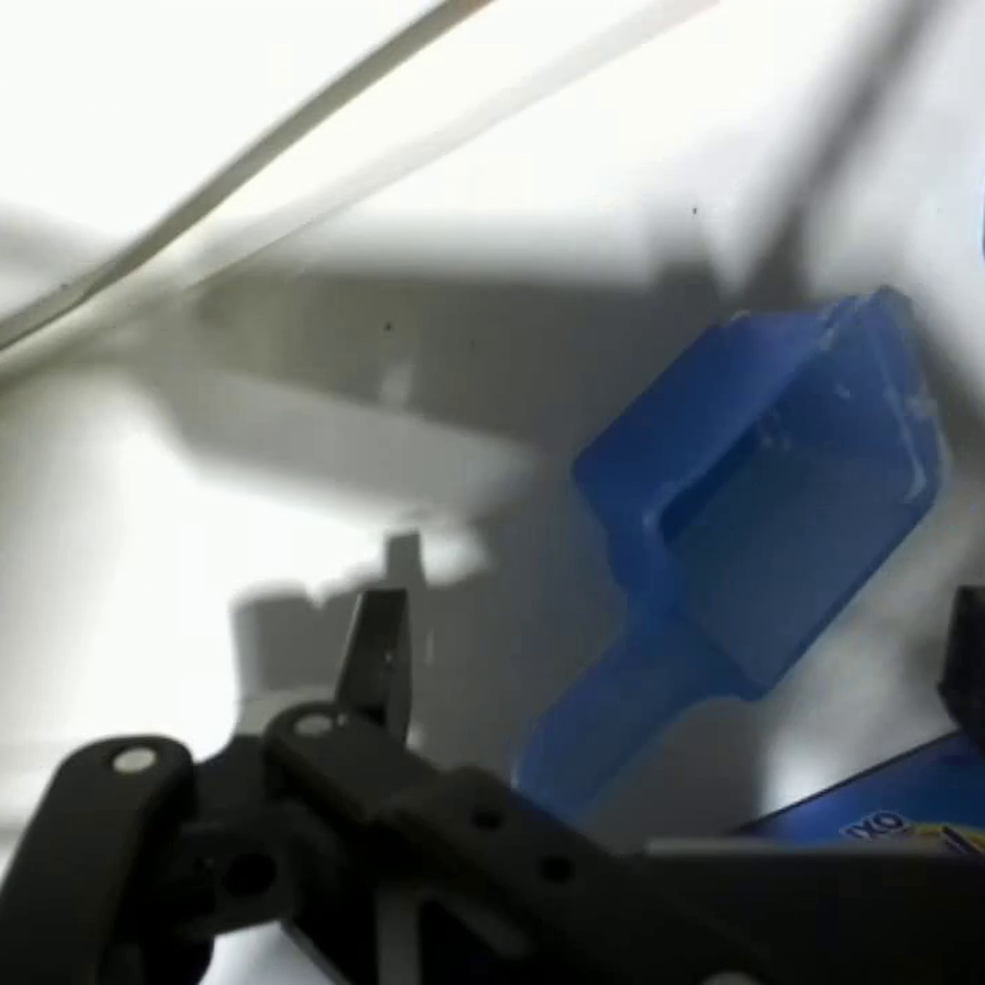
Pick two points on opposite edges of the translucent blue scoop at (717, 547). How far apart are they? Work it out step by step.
Physical span ≈ 6.8 cm
Edge pixels: (602, 432), (812, 642)
Span in the image = √((812 − 602)² + (642 − 432)²) = 297 px
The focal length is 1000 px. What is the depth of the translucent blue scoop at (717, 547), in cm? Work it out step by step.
Depth = focal length × physical span ÷ span in the image = 1000 × 6.8 ÷ 297 = 22.9 cm
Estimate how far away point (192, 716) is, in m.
0.198
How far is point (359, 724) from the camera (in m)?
0.115
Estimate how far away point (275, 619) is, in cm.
20.3
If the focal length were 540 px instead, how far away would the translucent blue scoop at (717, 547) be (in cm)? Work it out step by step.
Depth = focal length × physical span ÷ span in the image = 540 × 6.8 ÷ 297 = 12.4 cm
